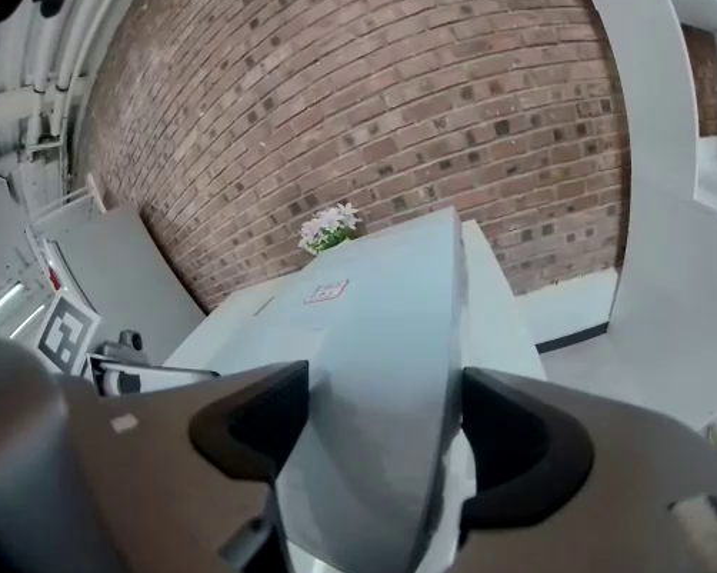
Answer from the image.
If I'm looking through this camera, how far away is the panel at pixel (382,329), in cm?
11.1
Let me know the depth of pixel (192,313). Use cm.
117.3
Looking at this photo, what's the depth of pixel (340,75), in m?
0.438
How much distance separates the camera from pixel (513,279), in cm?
67.3
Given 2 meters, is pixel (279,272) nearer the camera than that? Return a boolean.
True
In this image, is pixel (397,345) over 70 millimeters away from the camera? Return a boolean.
True
